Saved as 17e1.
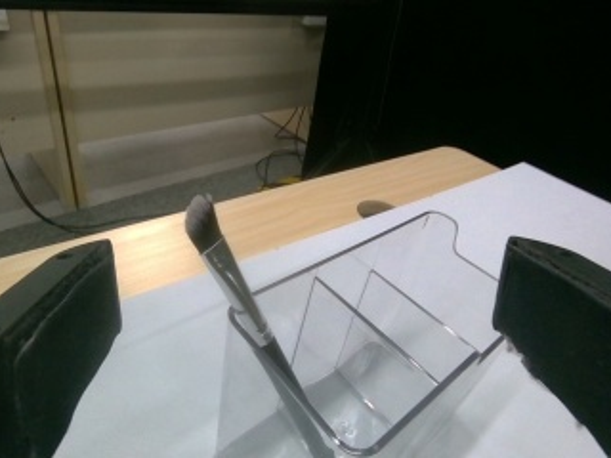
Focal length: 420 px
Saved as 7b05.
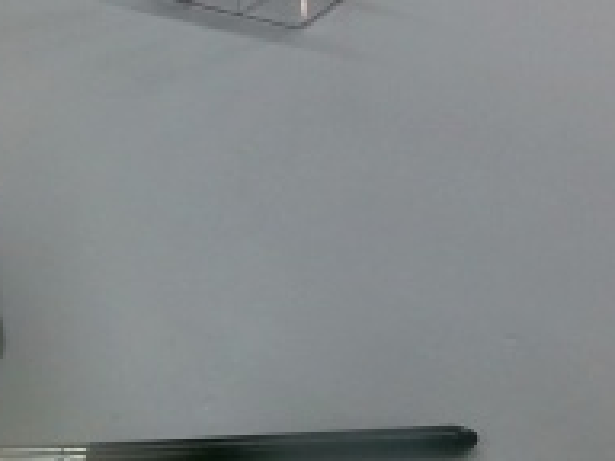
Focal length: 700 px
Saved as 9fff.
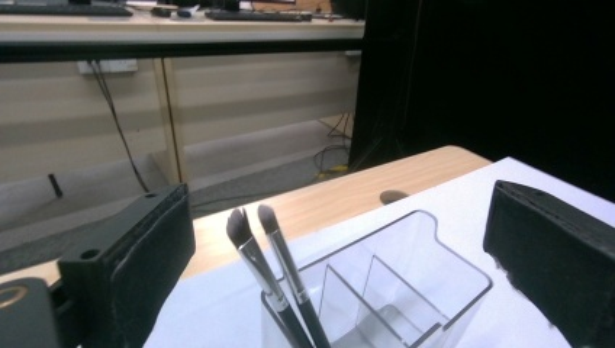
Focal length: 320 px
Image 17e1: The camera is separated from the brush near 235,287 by 4.9 inches.
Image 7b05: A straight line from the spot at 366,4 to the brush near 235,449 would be 11.8 inches long.
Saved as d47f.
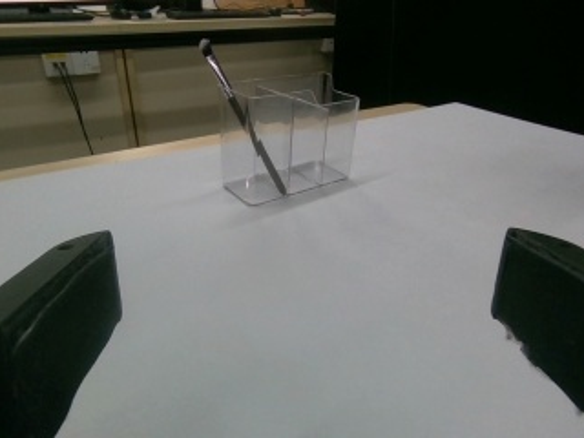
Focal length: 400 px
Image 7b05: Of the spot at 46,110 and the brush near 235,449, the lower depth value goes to the brush near 235,449.
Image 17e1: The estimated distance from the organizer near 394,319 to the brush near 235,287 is 3.8 inches.
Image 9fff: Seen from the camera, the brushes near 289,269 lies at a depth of 5.8 inches.
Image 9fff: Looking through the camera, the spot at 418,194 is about 16.2 inches away.
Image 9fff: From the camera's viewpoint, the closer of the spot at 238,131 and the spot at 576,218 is the spot at 576,218.
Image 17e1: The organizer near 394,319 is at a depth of 7.6 inches.
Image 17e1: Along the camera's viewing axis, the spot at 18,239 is 47.7 inches out.
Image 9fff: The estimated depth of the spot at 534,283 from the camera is 3.1 inches.
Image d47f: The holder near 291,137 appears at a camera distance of 14.0 inches.
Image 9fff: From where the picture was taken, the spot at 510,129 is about 39.8 inches away.
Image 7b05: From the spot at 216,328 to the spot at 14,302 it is 2.9 inches.
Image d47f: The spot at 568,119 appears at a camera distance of 40.4 inches.
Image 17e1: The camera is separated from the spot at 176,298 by 10.3 inches.
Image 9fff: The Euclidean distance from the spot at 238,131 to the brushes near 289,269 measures 54.9 inches.
